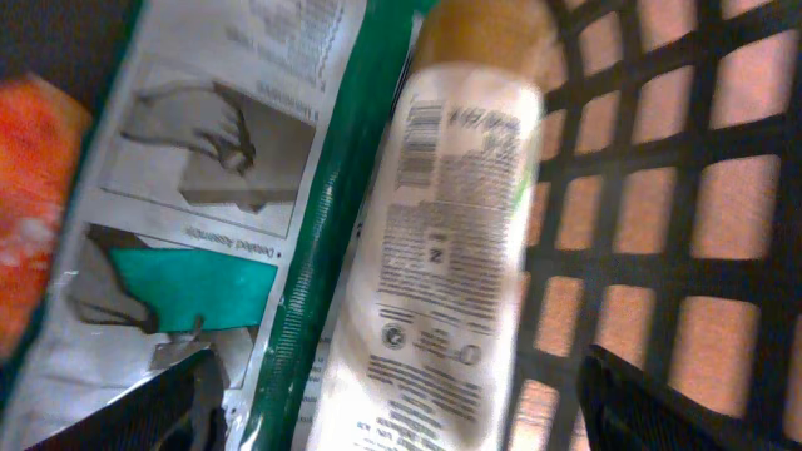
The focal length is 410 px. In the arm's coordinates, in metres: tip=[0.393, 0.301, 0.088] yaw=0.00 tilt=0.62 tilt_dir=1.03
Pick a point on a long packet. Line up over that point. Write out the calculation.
Long packet: at (227, 171)
Going straight down, the gripper lands at: (366, 343)
Offset right in the picture ~ -0.041 m
Offset up in the picture ~ 0.052 m
Picture right, in the arm's axes = (cos(yaw), sin(yaw)) = (cos(0.00), sin(0.00)) = (1.000, 0.000)
Picture up, in the arm's axes = (-sin(yaw), cos(yaw)) = (0.000, 1.000)
Move = offset right * picture right + offset up * picture up = -0.041 * (1.000, 0.000) + 0.052 * (0.000, 1.000) = (-0.041, 0.052) m
Goal = tip + move = (0.393, 0.301) + (-0.041, 0.052) = (0.352, 0.353) m
Length of the move = sqrt((-0.041)**2 + 0.052**2) = 0.066 m
Lined up before moving (within 0.02 m)? 0.066 >= 0.02, so no
